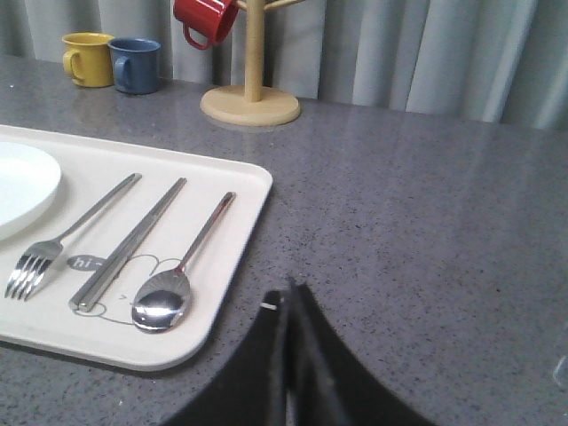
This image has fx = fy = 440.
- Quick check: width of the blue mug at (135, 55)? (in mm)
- 65 millimeters.
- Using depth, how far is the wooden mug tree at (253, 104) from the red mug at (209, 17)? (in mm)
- 129 millimeters.
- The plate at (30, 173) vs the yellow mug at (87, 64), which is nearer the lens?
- The plate.
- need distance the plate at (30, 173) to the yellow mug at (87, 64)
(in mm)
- 296 millimeters.
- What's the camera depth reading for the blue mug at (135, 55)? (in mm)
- 631 millimeters.
